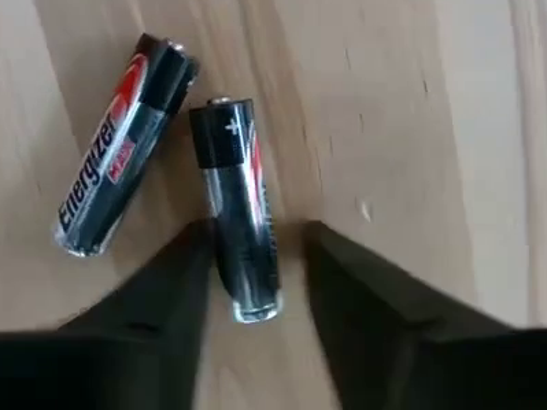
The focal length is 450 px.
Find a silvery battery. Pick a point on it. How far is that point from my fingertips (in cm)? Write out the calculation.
Where the fingertips would meet: pixel (263, 240), depth ≈ 10.9 cm
Silvery battery: pixel (161, 73), depth ≈ 8.3 cm
Forward = object depth - fingertip depth = 8.3 - 10.9 = -2.6 cm
Right of the fingertips ≈ -2.2 cm
Down from the fingertips ≈ -3.5 cm
Distance = √(forward² + right² + down²) = √((-2.6)² + (-2.2)² + (-3.5)²) = 4.9 cm
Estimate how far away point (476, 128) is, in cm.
10.1
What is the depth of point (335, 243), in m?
0.091
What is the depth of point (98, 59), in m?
0.094
